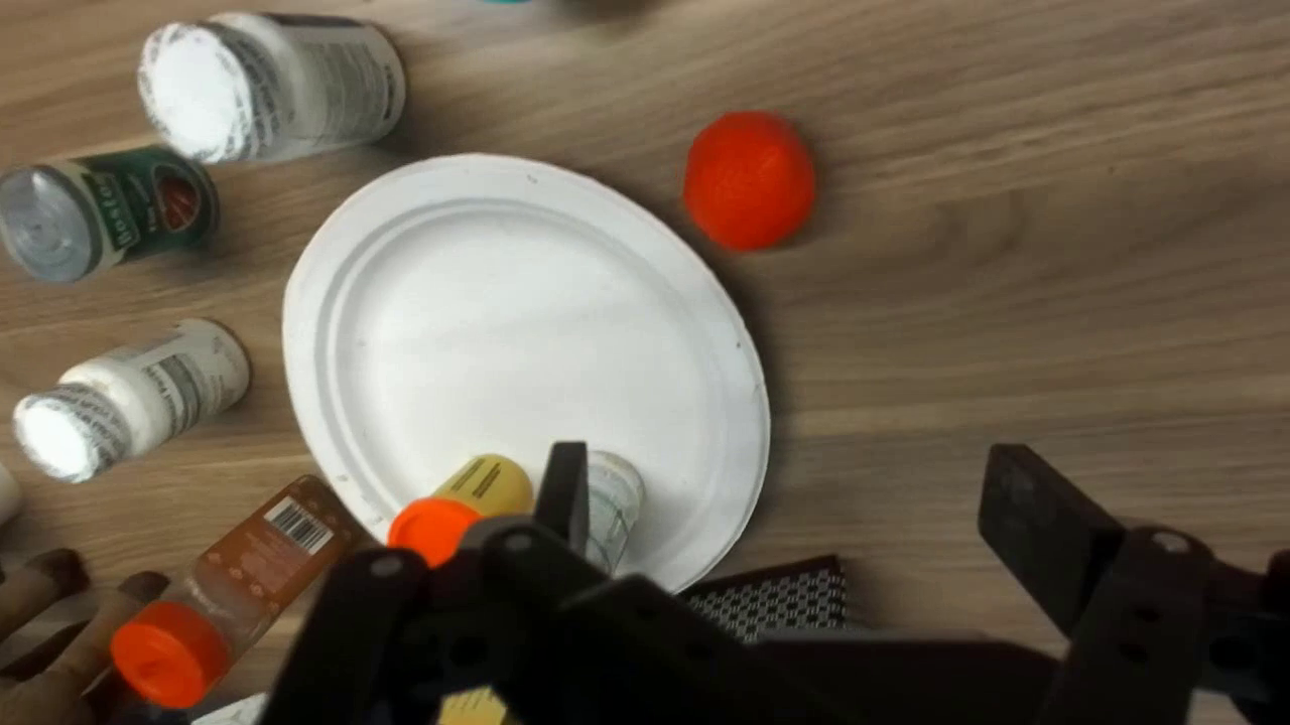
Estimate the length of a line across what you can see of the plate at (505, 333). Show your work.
True size ≈ 21.2 cm
Edge pixels: (282, 318), (769, 405)
Size in the image = √((769 - 282)² + (405 - 318)²) = 495 px
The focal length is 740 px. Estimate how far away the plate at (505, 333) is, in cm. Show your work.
Depth = focal length × true size / size in the image = 740 × 21.2 / 495 = 31.7 cm
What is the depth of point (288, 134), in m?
0.238
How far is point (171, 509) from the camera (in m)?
0.423
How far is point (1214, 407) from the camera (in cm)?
26.5
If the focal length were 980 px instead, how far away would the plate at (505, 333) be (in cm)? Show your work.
Depth = focal length × true size / size in the image = 980 × 21.2 / 495 = 42.0 cm
